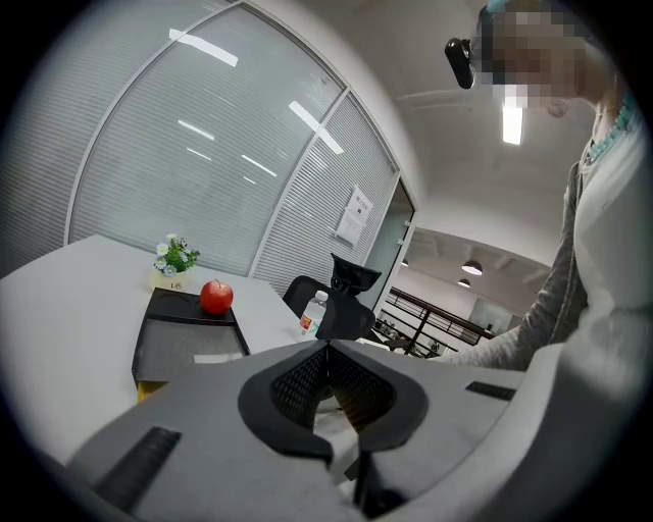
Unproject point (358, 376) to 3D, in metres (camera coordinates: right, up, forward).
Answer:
(0.017, -0.062, 0.071)

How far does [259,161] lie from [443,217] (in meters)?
2.656

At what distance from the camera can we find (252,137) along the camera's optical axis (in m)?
0.661

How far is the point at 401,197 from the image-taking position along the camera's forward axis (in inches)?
79.00

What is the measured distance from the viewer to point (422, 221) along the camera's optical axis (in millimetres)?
2268

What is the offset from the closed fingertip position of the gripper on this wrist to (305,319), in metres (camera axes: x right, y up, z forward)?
(-0.077, -0.135, 0.371)

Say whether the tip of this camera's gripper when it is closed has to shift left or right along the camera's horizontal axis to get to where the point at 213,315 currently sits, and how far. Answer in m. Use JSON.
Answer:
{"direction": "left", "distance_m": 0.273}

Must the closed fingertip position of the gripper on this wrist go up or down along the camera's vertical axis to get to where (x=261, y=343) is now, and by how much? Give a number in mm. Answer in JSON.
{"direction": "down", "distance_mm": 185}

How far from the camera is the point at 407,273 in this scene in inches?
171.32

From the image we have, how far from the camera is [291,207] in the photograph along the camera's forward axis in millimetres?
954

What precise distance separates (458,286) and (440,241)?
4.787 feet

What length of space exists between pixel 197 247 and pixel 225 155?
504mm

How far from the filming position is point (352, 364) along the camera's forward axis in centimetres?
7.9

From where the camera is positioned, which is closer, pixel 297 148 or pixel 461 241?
pixel 297 148

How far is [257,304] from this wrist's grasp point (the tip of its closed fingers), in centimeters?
60.9

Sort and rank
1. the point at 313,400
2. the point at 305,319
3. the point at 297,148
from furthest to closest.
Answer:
the point at 297,148
the point at 305,319
the point at 313,400

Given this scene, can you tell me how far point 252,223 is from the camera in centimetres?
83.5

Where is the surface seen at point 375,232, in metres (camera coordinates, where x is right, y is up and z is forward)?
(0.546, 0.323, 1.651)

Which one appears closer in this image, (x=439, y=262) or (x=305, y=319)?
(x=305, y=319)

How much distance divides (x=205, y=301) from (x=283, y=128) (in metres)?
1.000

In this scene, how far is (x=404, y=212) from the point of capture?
2281 millimetres

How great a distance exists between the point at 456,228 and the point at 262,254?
8.839 ft

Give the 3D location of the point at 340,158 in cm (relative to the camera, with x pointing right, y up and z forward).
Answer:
(10.5, 80.8, 106.7)

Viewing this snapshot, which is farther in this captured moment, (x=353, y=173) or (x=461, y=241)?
(x=461, y=241)

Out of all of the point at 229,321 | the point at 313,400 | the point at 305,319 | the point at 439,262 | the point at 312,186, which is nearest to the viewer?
the point at 313,400

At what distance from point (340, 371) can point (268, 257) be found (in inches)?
37.57

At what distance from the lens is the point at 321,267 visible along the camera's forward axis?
50.53 inches
